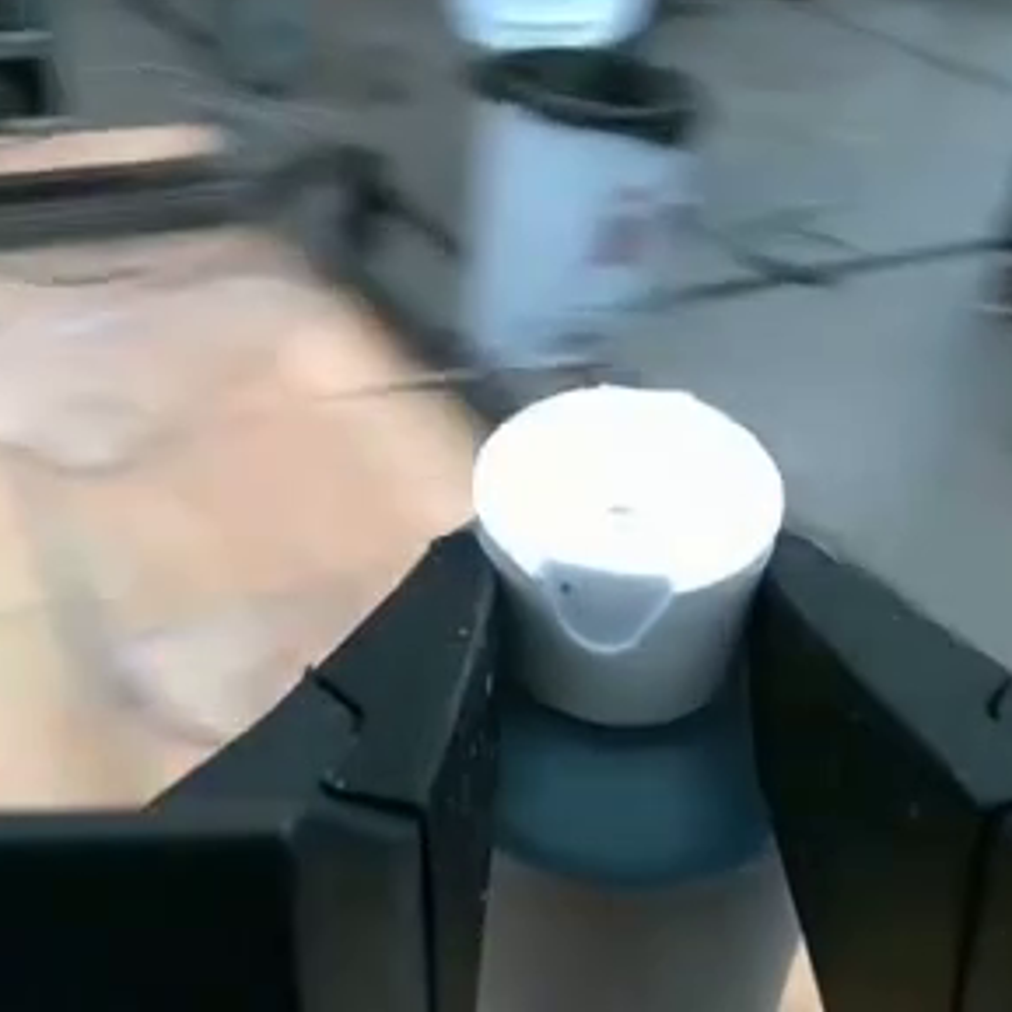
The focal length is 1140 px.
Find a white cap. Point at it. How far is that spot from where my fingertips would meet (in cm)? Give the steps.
Where the fingertips would meet: at (617, 580), depth ~ 10.9 cm
White cap: at (628, 502), depth ~ 9.9 cm
Forward = object depth - fingertip depth = 9.9 - 10.9 = -1.0 cm
Right of the fingertips ~ 0.0 cm
Down from the fingertips ~ -0.8 cm
Total distance = sqrt(forward**2 + right**2 + down**2) = sqrt((-1.0)**2 + 0.0**2 + (-0.8)**2) = 1.3 cm
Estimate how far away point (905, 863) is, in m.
0.067
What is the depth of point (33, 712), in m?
0.400
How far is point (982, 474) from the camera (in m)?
2.266
